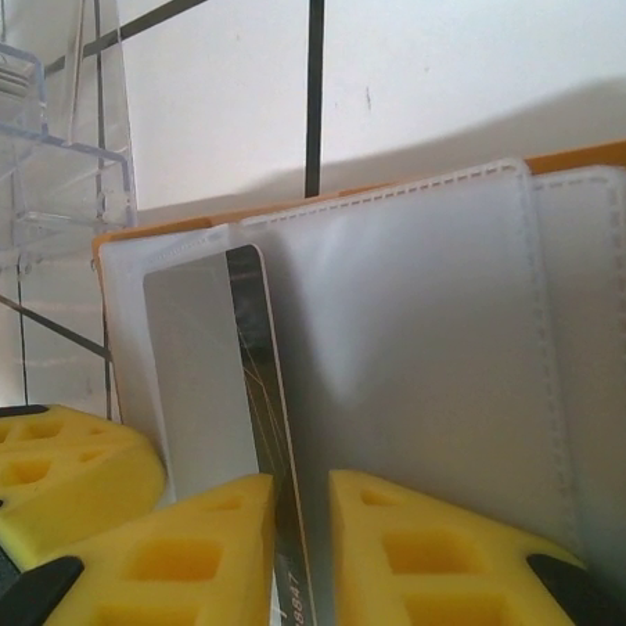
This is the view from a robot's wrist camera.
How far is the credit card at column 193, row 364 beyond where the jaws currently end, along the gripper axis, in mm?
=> 30
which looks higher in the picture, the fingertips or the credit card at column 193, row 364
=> the credit card at column 193, row 364
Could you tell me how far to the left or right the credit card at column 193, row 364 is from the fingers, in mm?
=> left by 23
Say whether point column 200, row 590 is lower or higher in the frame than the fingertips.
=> lower
